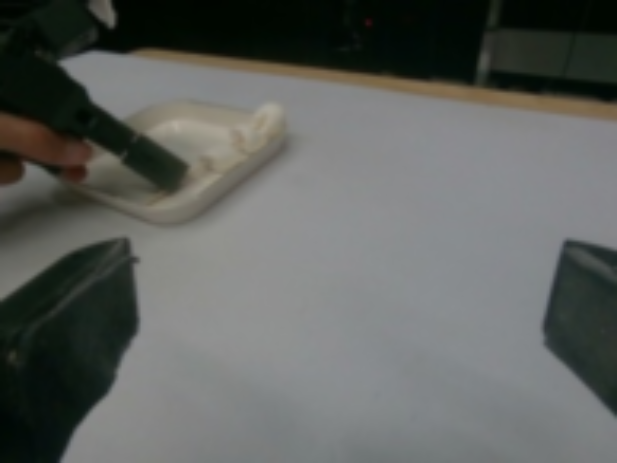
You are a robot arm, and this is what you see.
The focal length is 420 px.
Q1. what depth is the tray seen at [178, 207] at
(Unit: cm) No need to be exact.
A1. 26 cm

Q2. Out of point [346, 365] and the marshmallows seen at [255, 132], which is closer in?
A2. point [346, 365]

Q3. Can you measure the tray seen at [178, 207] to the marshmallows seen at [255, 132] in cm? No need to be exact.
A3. 12 cm

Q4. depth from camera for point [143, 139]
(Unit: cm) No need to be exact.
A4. 27 cm

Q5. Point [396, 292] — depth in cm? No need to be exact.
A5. 22 cm

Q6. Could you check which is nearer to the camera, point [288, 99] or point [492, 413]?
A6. point [492, 413]

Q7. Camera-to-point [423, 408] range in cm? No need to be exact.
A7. 17 cm

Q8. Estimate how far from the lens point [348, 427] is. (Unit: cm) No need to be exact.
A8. 16 cm

